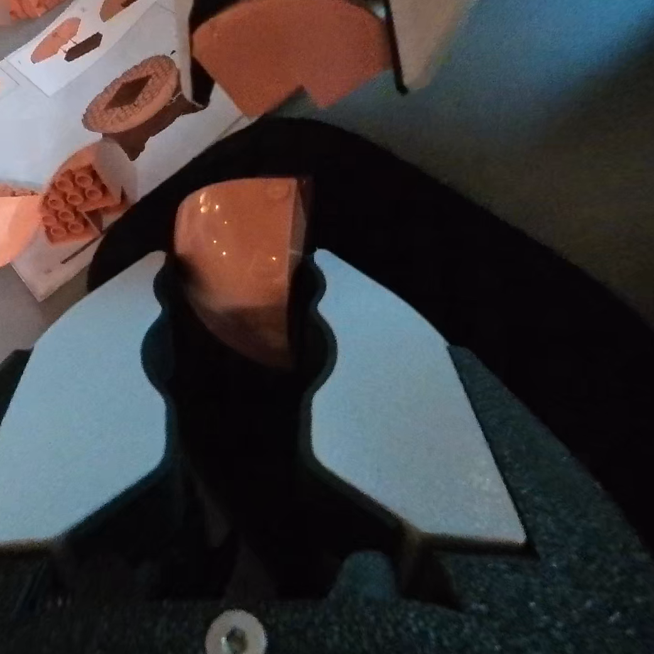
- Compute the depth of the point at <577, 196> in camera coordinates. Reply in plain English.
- That's 19.4 cm.
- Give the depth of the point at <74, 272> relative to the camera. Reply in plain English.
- 19.7 cm or so.
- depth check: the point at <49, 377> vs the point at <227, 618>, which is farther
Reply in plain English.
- The point at <49, 377> is further.
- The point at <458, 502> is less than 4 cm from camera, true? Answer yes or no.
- no
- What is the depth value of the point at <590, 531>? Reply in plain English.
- Estimated at 7.2 cm.
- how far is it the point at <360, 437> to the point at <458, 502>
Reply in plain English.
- About 1.5 cm apart.
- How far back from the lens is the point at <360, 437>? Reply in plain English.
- Depth: 7.9 cm.
